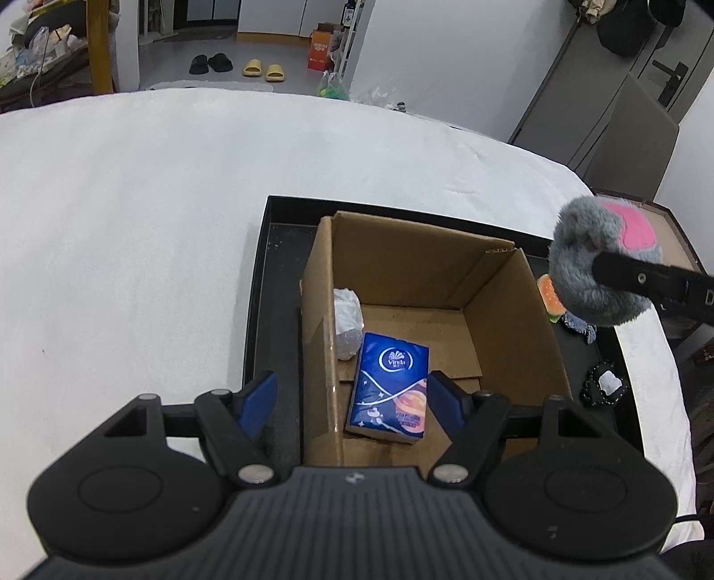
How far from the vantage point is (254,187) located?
365 millimetres

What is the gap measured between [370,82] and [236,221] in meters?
1.355

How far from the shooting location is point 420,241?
232 mm

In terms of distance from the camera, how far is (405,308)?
11.65 inches

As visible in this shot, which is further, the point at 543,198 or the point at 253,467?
the point at 543,198

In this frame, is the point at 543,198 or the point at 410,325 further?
the point at 543,198

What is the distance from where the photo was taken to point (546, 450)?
0.062 m

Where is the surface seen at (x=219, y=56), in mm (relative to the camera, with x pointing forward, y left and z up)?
(1468, 791, 1441)

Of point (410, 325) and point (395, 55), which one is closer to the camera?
point (410, 325)

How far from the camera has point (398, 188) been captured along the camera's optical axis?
0.424 meters

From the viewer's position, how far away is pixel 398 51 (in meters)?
1.175

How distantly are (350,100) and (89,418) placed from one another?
1538 mm

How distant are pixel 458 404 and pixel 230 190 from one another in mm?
345

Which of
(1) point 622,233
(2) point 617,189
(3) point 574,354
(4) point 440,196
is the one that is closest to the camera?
(1) point 622,233

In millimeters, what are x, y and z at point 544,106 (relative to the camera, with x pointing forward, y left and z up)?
(1270, -964, 976)

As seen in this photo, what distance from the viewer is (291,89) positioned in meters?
1.475

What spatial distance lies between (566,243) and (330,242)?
0.509 feet

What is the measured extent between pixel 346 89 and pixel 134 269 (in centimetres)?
144.1

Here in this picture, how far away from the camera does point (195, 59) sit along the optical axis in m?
1.425

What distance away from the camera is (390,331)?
0.913 feet

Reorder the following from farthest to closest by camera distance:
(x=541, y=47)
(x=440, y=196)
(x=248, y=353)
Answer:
(x=541, y=47)
(x=440, y=196)
(x=248, y=353)

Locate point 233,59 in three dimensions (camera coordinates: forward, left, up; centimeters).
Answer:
(162.9, 77.1, 154.1)

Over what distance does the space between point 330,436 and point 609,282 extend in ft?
0.571
